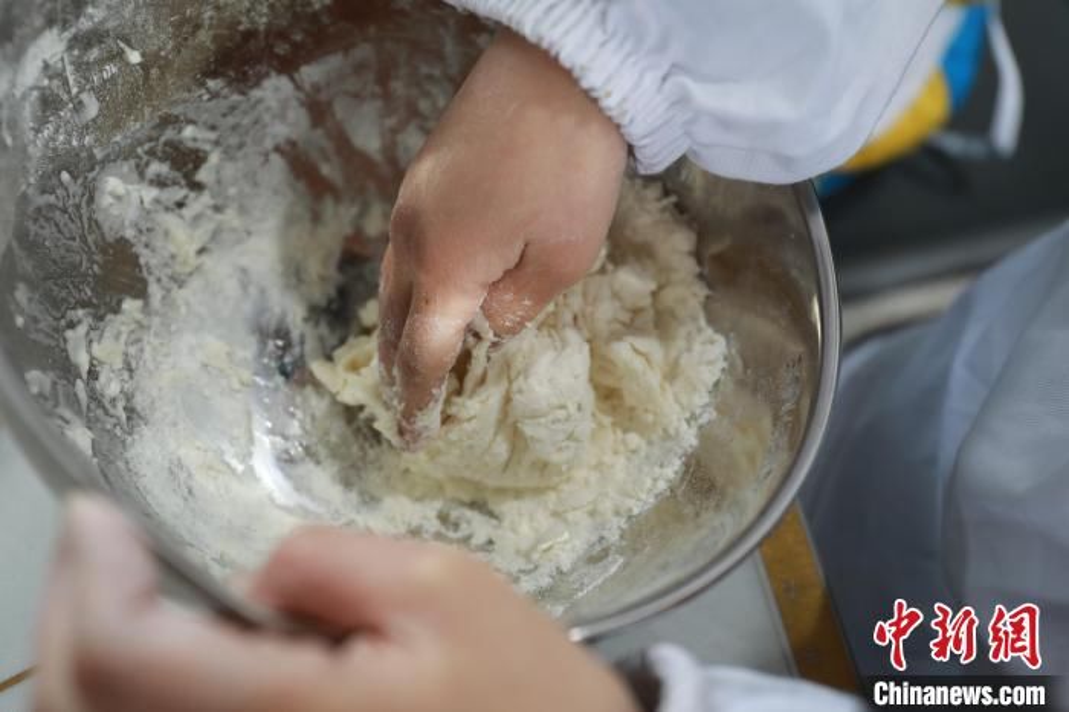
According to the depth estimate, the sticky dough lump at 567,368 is 51.0 centimeters from the camera.
